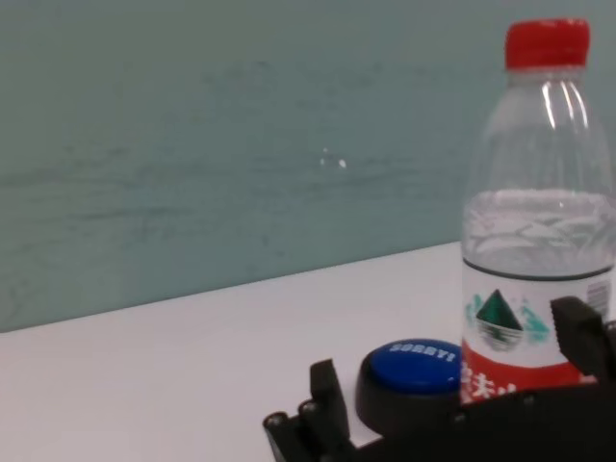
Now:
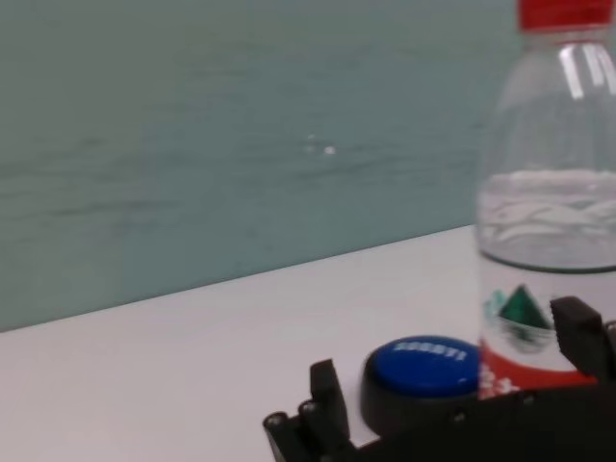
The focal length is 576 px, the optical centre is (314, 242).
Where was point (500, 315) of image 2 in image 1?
[477, 317]
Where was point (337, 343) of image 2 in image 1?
[336, 344]
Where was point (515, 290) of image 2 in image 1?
[491, 294]
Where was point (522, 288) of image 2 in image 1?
[497, 293]
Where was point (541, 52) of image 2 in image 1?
[523, 88]
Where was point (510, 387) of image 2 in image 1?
[485, 381]
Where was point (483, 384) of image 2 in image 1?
[463, 379]
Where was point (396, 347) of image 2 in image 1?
[391, 349]
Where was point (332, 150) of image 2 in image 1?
[343, 164]
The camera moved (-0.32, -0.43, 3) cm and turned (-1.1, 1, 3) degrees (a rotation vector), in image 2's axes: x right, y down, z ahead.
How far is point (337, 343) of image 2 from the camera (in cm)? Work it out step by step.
Match in image 1: (336, 344)
Lens distortion: small
With the camera's turn undone = (336, 344) rotated by (1.1, -1, -3) degrees = (331, 332)
Disparity in y = 332 − 343 = -11 px
Pixels from centre = 332 − 242 = 90 px
Depth = (focal length × move down − pixels from centre × move ahead) ÷ disparity = (576 × (-0.43) − 90 × 3) ÷ (-11) = (-247.68 − 270) ÷ (-11) = -517.68 ÷ (-11) = 47.1 cm
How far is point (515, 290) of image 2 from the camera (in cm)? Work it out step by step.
Match in image 1: (491, 294)
Lens distortion: small
With the camera's turn undone = (491, 294) rotated by (1.1, -1, -3) degrees = (482, 274)
Disparity in x = 482 − 515 = -33 px
Pixels from centre = 482 − 314 = 168 px
Depth = (focal length × move right − pixels from centre × move ahead) ÷ disparity = (576 × (-0.32) − 168 × 3) ÷ (-33) = (-184.32 − 504) ÷ (-33) = -688.32 ÷ (-33) = 20.9 cm
